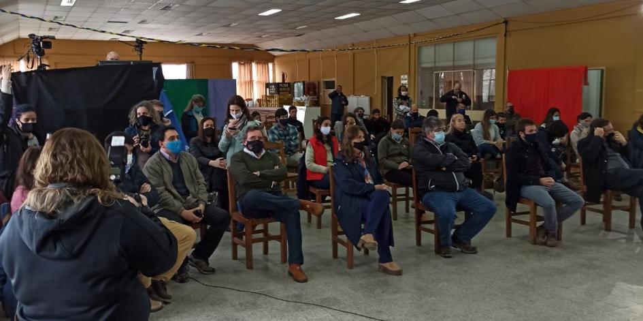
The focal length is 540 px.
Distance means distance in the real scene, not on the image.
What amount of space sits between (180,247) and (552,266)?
110 inches

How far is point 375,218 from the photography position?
3.96 m

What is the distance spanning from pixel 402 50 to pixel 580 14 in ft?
16.5

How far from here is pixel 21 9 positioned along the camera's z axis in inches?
409

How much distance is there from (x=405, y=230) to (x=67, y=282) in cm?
395

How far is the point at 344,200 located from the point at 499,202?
2.90 metres

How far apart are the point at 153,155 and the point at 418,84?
10.1m

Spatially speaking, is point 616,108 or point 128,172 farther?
point 616,108

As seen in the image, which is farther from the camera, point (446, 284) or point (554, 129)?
point (554, 129)

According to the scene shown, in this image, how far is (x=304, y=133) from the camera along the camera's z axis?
12711 mm

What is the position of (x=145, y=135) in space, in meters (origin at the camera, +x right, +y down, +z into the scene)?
(-1.51, -0.22, 4.65)

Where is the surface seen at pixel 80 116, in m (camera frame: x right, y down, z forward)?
(-2.42, -0.44, 5.43)

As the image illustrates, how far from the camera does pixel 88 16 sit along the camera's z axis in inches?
466

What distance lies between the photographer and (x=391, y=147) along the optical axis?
18.4 feet

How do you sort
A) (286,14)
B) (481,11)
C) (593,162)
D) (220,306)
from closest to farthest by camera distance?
1. (220,306)
2. (593,162)
3. (481,11)
4. (286,14)

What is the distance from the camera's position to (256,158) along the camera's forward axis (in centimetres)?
426

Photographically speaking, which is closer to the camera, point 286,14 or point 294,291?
point 294,291

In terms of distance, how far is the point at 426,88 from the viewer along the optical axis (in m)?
13.1

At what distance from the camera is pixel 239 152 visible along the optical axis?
422 cm

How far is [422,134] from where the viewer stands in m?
4.67

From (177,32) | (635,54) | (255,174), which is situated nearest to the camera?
(255,174)

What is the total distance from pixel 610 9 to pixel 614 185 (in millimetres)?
4903

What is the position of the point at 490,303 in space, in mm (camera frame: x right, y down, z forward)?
(1051, 890, 3371)
